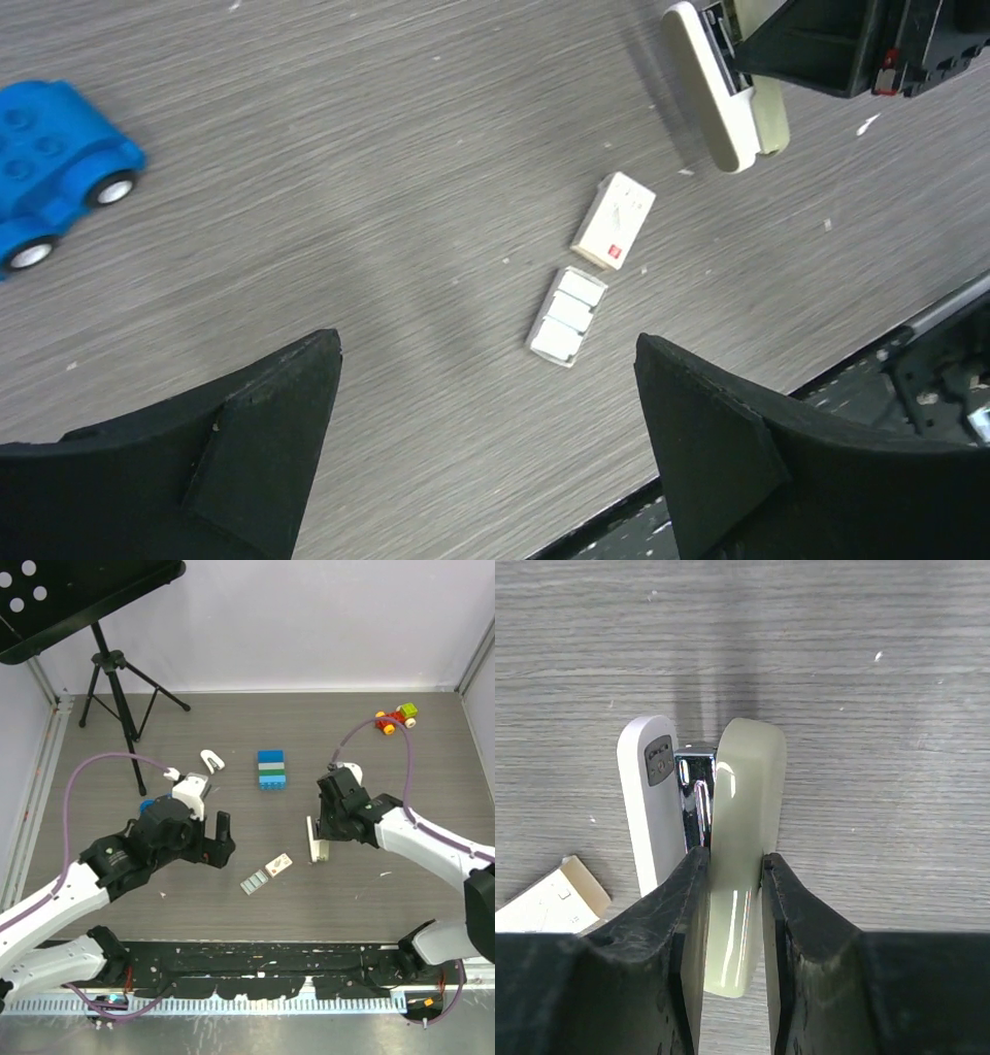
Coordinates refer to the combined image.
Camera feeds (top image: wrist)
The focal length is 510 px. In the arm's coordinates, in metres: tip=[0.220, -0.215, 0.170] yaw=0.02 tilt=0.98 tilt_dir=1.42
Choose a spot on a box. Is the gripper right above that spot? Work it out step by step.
Box: at (613, 221)
Going straight down, the gripper lands at: (423, 334)
Offset right in the image ≈ 0.114 m
Offset up in the image ≈ 0.070 m
Image right, in the arm's axes = (cos(yaw), sin(yaw)) = (cos(0.02), sin(0.02)) = (1.000, 0.020)
Image up, in the arm's axes = (-sin(yaw), cos(yaw)) = (-0.020, 1.000)
Move = offset right × image right + offset up × image up = 0.114 × (1.000, 0.020) + 0.070 × (-0.020, 1.000) = (0.113, 0.072) m
New position = tip + move = (0.220, -0.215) + (0.113, 0.072) = (0.333, -0.143) m
Length of the move = √(0.113² + 0.072²) = 0.134 m
Lined up (within 0.02 m)? 0.134 ≥ 0.02, so no
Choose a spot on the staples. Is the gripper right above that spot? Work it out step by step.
Staples: at (566, 317)
Going straight down, the gripper lands at: (423, 334)
Offset right in the image ≈ 0.085 m
Offset up in the image ≈ 0.011 m
Image right, in the arm's axes = (cos(yaw), sin(yaw)) = (cos(0.02), sin(0.02)) = (1.000, 0.020)
Image up, in the arm's axes = (-sin(yaw), cos(yaw)) = (-0.020, 1.000)
Move = offset right × image right + offset up × image up = 0.085 × (1.000, 0.020) + 0.011 × (-0.020, 1.000) = (0.085, 0.013) m
New position = tip + move = (0.220, -0.215) + (0.085, 0.013) = (0.305, -0.202) m
Length of the move = √(0.085² + 0.013²) = 0.086 m
Lined up (within 0.02 m)? 0.086 ≥ 0.02, so no
